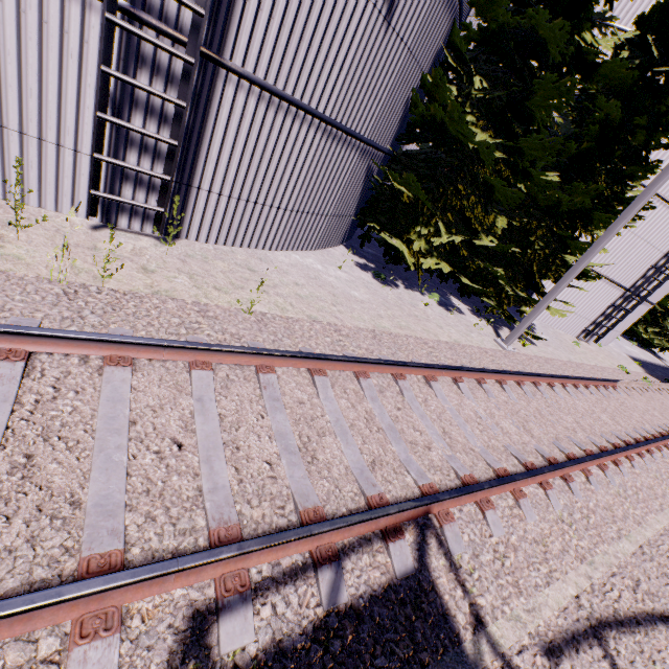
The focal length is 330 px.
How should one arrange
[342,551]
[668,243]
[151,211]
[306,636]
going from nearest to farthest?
[306,636], [342,551], [151,211], [668,243]

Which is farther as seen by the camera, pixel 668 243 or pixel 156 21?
pixel 668 243

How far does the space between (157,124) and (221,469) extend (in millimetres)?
4874

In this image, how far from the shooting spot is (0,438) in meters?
2.39

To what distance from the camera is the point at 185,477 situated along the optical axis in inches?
109

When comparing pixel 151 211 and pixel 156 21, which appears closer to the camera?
pixel 156 21

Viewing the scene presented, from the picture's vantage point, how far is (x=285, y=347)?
474 cm

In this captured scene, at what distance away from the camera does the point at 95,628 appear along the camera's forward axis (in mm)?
1838

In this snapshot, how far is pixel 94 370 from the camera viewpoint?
3.15 metres

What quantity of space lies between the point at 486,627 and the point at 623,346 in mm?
24079

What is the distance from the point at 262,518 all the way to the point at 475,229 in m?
10.3

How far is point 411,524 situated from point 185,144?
19.7 ft

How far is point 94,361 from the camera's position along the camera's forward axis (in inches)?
127

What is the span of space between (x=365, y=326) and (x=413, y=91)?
5.70m

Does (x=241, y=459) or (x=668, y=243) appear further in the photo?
(x=668, y=243)

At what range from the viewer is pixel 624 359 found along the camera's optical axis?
1736 centimetres

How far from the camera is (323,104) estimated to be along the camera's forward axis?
598cm

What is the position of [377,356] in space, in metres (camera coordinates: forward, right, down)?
(5.71, 0.74, 0.38)

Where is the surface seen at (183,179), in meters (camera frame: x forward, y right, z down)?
(5.47, -2.47, -2.54)

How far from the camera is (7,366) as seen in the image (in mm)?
2742

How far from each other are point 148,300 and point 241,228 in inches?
115

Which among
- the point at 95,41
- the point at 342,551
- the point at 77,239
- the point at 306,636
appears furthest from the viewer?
the point at 77,239

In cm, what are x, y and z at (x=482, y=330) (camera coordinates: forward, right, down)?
(1006, 445, -11)
